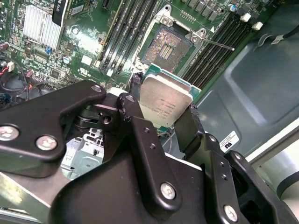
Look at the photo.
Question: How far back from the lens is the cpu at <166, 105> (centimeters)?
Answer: Somewhere near 14.9 centimeters.

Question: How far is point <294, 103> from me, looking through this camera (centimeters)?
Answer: About 16.4 centimeters from the camera.

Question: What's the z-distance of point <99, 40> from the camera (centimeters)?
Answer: Around 25.4 centimeters.

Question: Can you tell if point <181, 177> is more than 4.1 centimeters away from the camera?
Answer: yep

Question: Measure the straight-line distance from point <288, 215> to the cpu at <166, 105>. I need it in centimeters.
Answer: Approximately 9.8 centimeters.

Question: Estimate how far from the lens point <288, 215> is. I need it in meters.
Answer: I'd say 0.086 meters.

